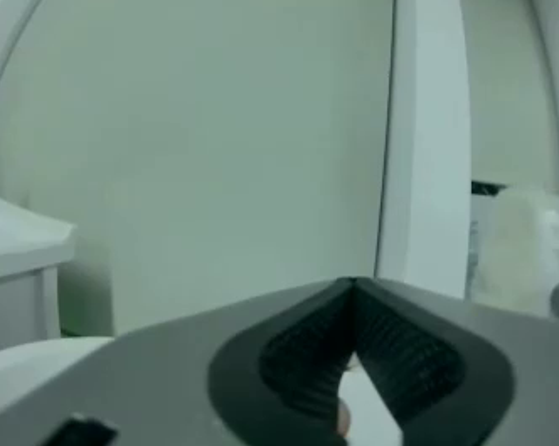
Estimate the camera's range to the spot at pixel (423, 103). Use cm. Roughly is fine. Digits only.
55
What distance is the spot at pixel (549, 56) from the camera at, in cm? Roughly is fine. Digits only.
56
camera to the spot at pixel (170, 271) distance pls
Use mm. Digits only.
757
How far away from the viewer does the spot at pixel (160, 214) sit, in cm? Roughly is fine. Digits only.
74
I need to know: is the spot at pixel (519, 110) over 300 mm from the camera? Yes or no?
yes
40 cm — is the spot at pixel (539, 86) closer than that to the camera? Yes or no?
no
